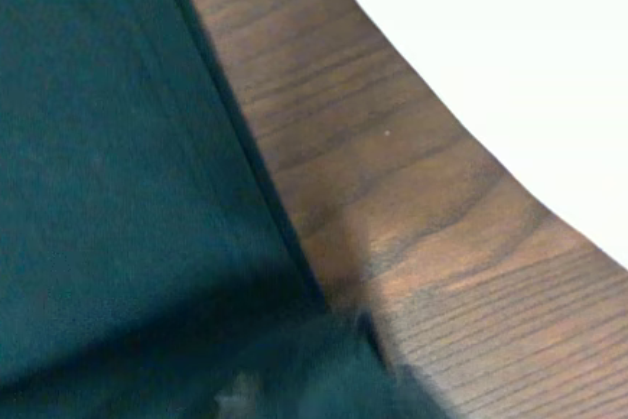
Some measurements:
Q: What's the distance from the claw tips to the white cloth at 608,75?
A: about 0.144 m
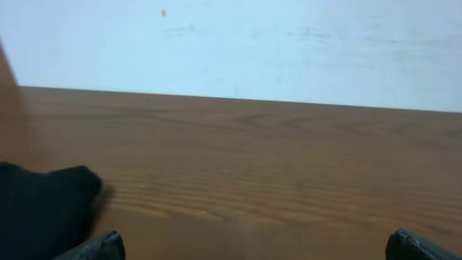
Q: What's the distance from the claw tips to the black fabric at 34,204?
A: about 0.282 m
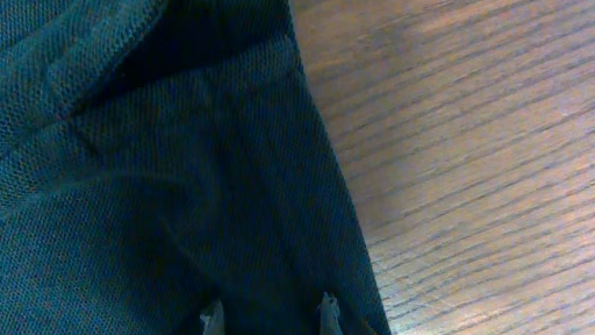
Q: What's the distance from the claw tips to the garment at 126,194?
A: about 0.047 m
